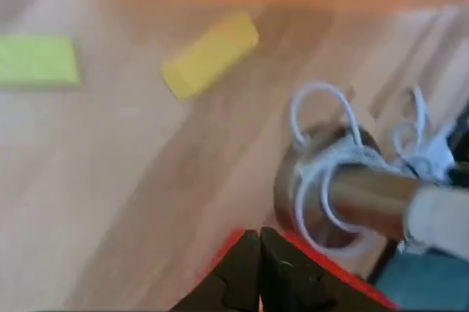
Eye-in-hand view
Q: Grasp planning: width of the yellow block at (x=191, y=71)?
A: 22 millimetres
